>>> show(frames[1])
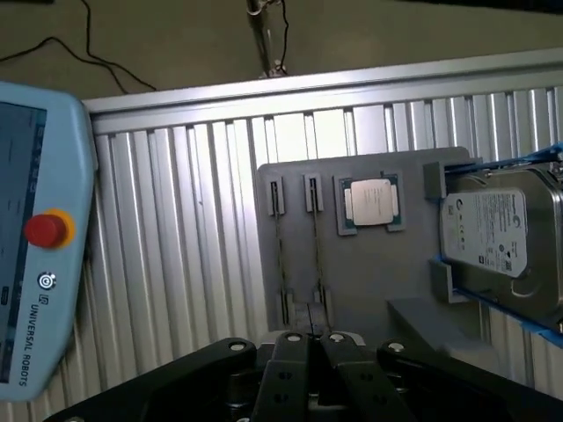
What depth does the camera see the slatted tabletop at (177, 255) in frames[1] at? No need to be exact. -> Estimated at 354 mm.
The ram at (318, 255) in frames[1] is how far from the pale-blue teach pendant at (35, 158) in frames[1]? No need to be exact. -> I'd say 278 mm.
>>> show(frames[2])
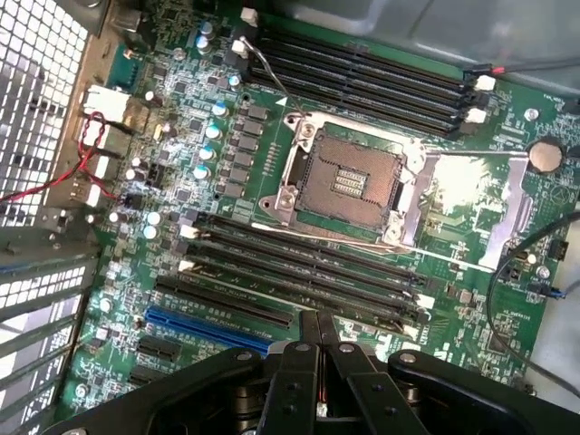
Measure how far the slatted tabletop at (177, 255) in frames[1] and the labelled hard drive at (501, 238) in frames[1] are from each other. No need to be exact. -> Roughly 286 mm in a straight line.
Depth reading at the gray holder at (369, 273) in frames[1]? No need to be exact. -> Maybe 341 mm.
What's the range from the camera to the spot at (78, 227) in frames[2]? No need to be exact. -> It's 227 mm away.
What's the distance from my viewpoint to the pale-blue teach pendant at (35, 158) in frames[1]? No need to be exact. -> 314 mm from the camera.
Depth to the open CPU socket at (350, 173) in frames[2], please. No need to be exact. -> 227 mm from the camera.
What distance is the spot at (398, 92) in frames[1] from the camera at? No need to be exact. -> Estimated at 343 mm.
